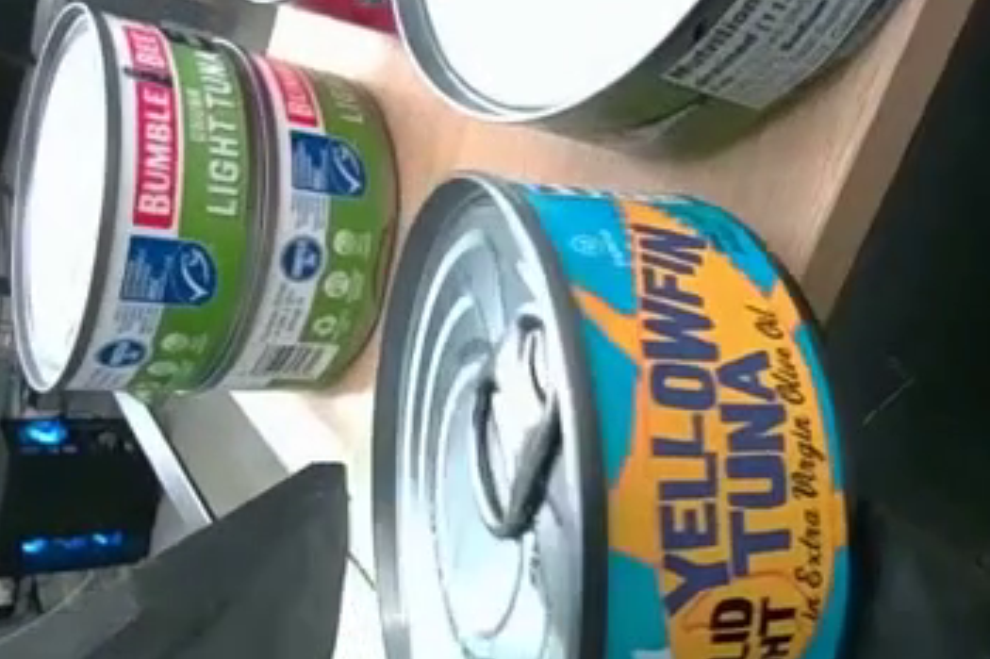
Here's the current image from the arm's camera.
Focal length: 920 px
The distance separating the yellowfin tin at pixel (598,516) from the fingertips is 2.7 cm.
